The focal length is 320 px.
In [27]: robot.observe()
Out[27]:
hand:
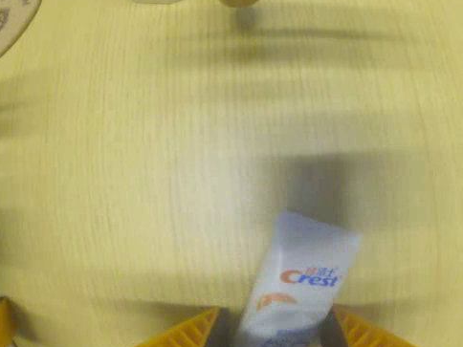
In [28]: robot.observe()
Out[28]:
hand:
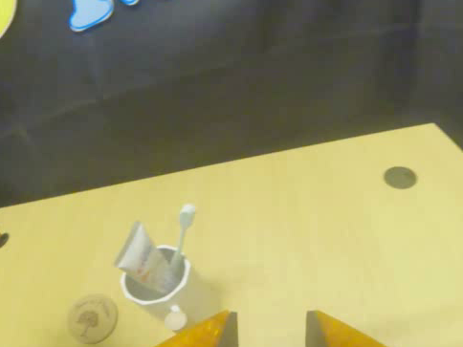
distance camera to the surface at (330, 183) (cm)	48.3
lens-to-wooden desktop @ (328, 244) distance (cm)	38.1
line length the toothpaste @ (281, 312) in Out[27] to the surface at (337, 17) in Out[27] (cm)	15.3
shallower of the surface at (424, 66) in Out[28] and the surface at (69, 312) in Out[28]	surface at (69, 312) in Out[28]
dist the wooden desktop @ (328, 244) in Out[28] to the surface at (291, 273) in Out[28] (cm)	6.8
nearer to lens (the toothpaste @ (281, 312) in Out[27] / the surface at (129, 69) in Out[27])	toothpaste @ (281, 312) in Out[27]
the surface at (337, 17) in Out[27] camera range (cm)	13.0
